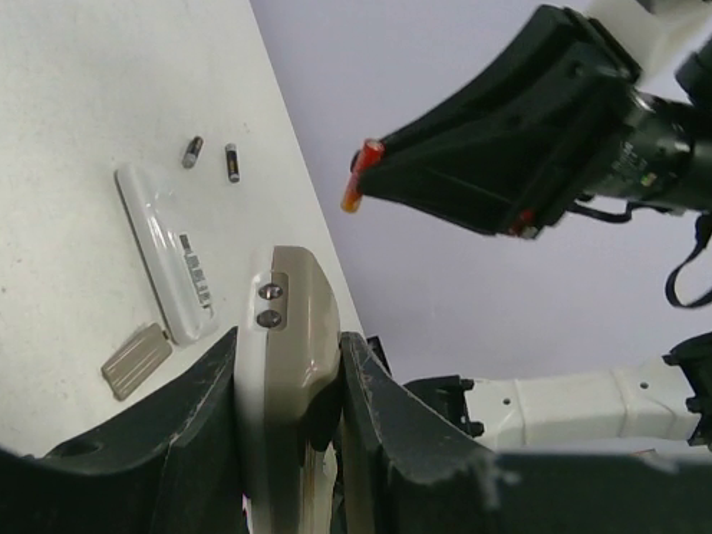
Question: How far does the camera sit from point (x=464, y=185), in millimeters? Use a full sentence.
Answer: Point (x=464, y=185) lies at roughly 283 mm from the camera.

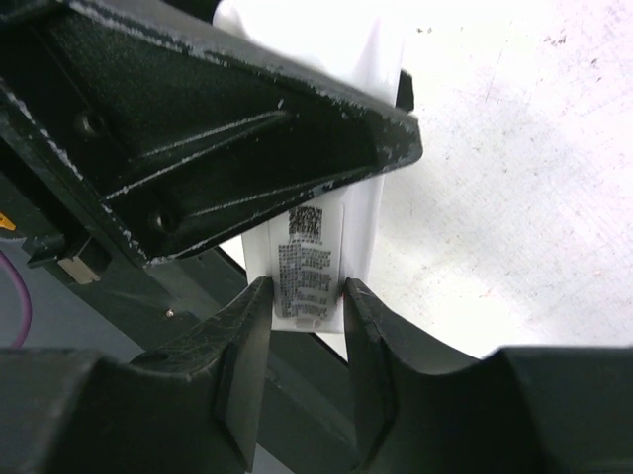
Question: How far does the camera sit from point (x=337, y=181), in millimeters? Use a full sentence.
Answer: Point (x=337, y=181) lies at roughly 104 mm from the camera.

